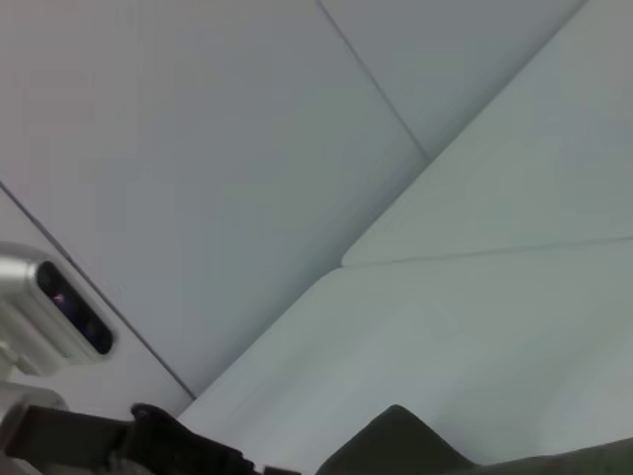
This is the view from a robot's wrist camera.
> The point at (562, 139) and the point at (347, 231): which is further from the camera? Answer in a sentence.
The point at (347, 231) is further.
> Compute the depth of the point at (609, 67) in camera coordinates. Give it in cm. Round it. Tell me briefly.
94 cm, roughly.
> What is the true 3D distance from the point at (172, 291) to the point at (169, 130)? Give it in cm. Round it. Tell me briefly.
About 16 cm, straight-line.
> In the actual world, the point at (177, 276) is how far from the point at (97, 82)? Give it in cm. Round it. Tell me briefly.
Estimated: 20 cm.
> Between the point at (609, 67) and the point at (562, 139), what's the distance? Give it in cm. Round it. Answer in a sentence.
That's roughly 14 cm.
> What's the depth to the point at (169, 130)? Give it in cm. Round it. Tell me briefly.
94 cm.
